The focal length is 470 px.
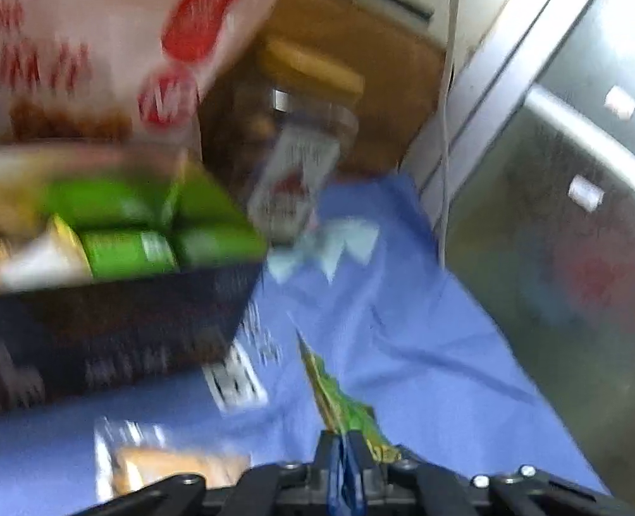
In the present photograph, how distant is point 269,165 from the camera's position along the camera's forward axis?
36.1cm

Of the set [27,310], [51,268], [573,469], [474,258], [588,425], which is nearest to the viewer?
[27,310]

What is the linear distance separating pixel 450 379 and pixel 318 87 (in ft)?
0.838

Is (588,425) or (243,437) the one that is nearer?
(243,437)

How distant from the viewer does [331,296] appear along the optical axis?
0.382 meters

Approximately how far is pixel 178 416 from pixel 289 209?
0.213 metres

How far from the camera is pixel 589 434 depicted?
17.92 inches

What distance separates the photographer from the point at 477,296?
57.5cm

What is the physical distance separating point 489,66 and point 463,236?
0.229 metres

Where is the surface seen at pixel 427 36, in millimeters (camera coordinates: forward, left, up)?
(478, -117, 252)

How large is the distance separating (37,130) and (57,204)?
52 mm

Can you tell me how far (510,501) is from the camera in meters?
0.073

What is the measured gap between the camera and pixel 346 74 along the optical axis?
374 millimetres

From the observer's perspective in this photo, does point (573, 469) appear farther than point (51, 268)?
Yes

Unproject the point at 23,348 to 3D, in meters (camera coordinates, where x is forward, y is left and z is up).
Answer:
(0.174, 0.129, -0.034)

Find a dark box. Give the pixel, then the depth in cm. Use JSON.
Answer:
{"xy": [52, 341], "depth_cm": 18.4}

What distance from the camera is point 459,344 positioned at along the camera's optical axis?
0.410 metres

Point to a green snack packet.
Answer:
[343, 405]

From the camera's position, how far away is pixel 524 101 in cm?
51.8

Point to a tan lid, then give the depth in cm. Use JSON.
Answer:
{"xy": [311, 72], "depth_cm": 34.1}
